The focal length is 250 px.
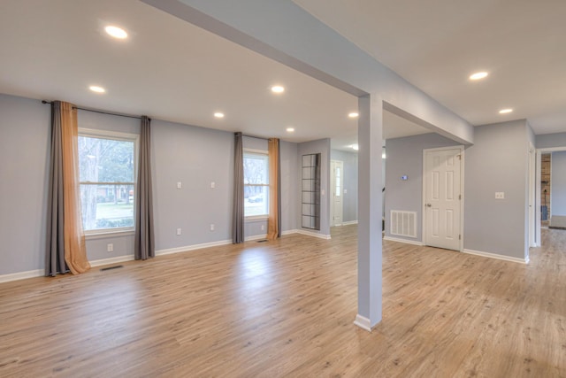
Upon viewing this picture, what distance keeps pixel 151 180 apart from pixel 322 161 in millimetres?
4091

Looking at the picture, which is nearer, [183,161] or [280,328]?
[280,328]

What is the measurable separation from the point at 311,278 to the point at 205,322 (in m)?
1.71

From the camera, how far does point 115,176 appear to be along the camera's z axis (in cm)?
452

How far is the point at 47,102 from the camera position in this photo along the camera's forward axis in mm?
3760

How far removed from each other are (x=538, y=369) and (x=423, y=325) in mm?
799

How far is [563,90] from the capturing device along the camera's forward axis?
10.3 feet

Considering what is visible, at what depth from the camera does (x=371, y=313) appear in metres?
2.40

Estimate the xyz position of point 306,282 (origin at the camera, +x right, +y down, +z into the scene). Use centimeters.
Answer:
(34, 134, 353)

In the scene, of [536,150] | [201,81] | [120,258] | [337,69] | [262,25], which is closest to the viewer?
[262,25]

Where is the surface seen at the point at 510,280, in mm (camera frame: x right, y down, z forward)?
(3394, 1358, 3666)

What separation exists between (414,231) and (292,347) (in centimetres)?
490

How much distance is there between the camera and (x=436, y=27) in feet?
6.34

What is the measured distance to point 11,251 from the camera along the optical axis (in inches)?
140

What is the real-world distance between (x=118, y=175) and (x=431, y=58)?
200 inches

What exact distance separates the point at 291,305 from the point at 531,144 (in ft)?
19.7

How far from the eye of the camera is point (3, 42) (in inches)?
86.0

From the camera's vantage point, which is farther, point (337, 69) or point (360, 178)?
point (360, 178)

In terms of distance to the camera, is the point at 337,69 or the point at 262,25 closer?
the point at 262,25

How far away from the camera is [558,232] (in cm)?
757

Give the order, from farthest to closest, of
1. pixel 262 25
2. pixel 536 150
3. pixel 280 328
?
pixel 536 150, pixel 280 328, pixel 262 25

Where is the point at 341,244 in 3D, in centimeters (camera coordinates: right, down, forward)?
(141, 134, 591)

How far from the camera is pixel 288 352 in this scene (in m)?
2.04
